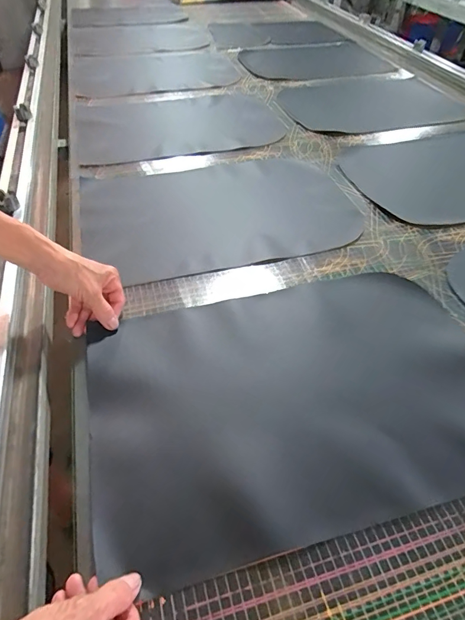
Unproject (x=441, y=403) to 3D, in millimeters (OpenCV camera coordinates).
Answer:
(251, 113, 455)

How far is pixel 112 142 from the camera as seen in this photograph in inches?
37.22

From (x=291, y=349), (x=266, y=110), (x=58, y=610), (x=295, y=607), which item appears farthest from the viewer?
(x=266, y=110)

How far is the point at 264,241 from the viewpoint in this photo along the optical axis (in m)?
0.666

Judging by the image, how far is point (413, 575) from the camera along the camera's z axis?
0.349 metres

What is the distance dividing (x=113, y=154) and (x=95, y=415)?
686 mm

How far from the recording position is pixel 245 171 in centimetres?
83.2

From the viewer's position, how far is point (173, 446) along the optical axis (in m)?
0.433

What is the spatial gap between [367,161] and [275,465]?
30.32 inches

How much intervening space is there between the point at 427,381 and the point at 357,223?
344 millimetres

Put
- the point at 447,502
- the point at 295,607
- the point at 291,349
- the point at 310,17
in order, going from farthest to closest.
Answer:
the point at 310,17
the point at 291,349
the point at 447,502
the point at 295,607

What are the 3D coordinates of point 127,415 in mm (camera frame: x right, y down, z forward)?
(-125, 125, 448)

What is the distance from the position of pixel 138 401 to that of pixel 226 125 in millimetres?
828

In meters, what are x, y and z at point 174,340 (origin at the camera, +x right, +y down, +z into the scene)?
(-0.081, 0.042, 0.524)

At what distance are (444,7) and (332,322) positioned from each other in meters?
2.285

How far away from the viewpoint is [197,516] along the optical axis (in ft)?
1.261

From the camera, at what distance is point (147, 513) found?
38.1 cm

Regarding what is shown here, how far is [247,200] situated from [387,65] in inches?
38.00

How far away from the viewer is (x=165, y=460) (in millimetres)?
421

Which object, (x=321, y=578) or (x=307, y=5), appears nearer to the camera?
(x=321, y=578)

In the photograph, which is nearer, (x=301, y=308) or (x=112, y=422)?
(x=112, y=422)

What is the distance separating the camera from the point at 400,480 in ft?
1.317
